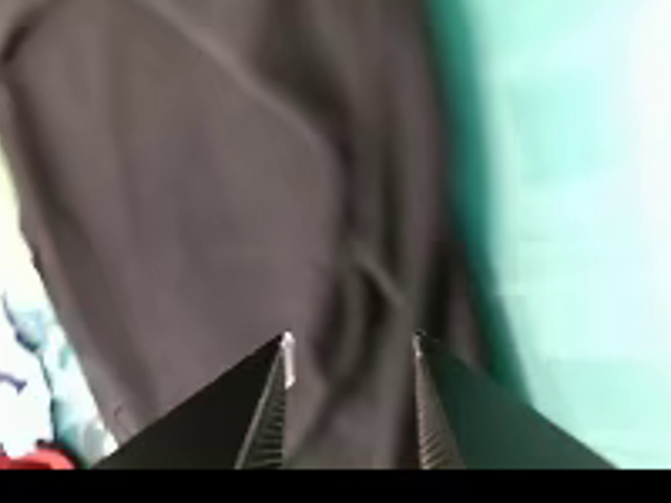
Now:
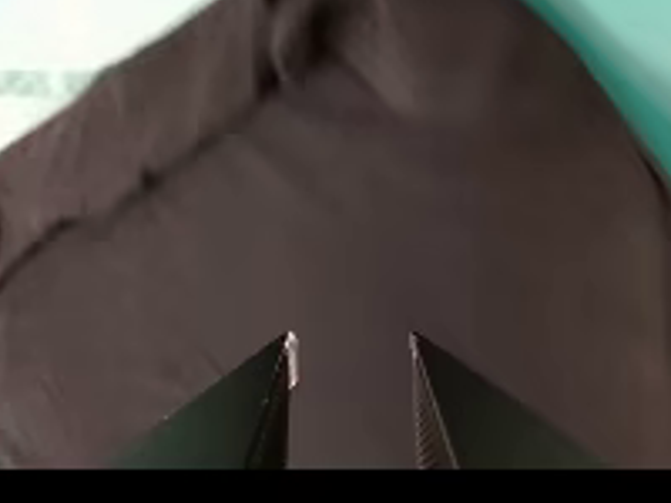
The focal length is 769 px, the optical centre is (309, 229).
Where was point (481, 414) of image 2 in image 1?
on the gripper
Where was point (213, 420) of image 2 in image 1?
on the gripper
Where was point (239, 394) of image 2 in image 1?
on the gripper
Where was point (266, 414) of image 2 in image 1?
on the gripper
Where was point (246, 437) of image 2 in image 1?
on the gripper
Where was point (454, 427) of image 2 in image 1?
on the gripper
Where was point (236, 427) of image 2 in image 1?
on the gripper
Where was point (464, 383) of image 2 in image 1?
on the gripper
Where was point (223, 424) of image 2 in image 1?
on the gripper
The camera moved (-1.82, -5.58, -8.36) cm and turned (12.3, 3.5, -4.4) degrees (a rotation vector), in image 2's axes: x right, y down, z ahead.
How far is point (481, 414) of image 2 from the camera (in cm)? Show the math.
In image 1: it moves with the camera, so can't triangulate
Depth by eye ≈ 12.2 cm
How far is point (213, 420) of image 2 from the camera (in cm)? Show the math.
In image 1: it moves with the camera, so can't triangulate
Depth by eye ≈ 12.3 cm
